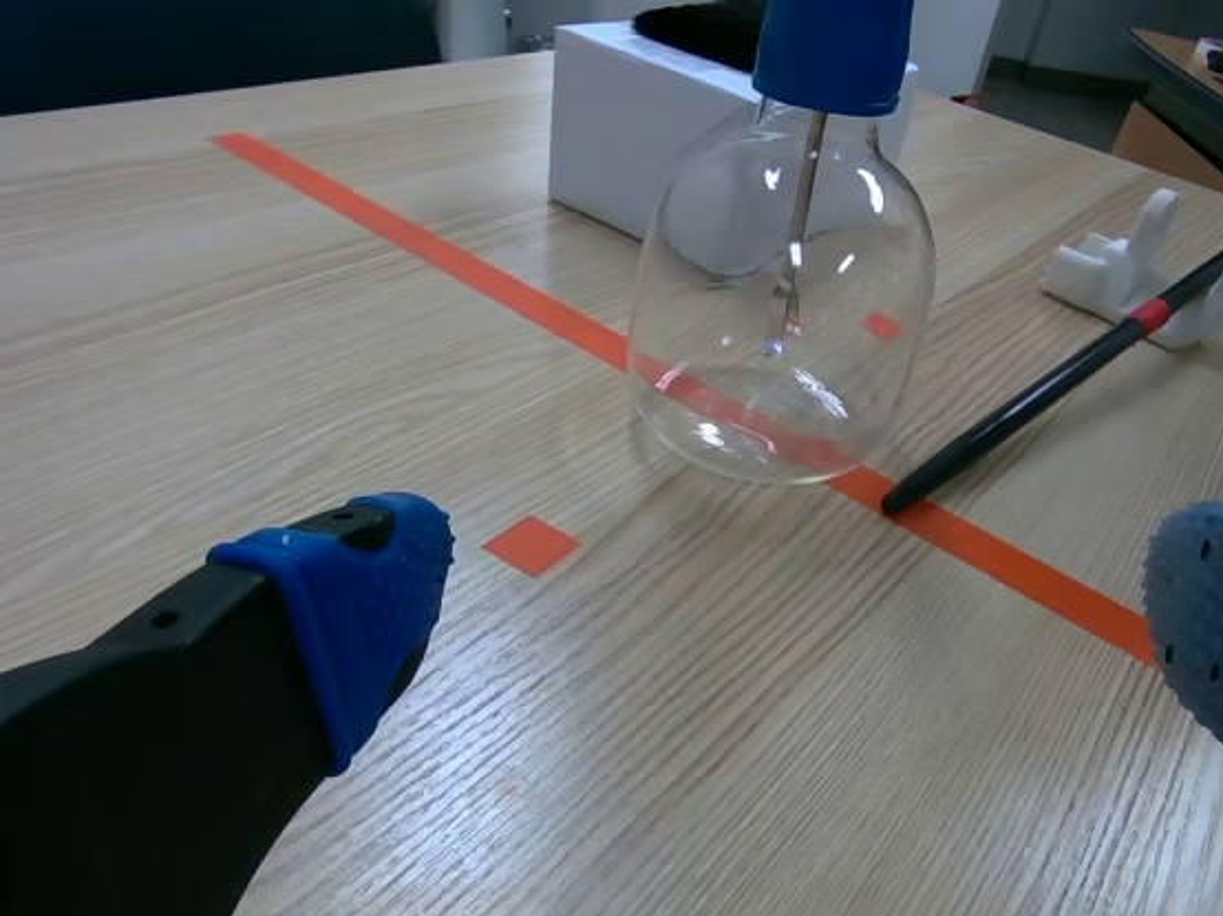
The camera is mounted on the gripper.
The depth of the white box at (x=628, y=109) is 38.2 cm.
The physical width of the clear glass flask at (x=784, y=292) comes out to 8.7 cm.
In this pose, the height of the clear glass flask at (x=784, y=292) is 10.3 cm.
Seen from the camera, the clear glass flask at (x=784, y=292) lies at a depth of 24.1 cm.
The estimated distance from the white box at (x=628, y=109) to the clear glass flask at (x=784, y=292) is 19.5 cm.
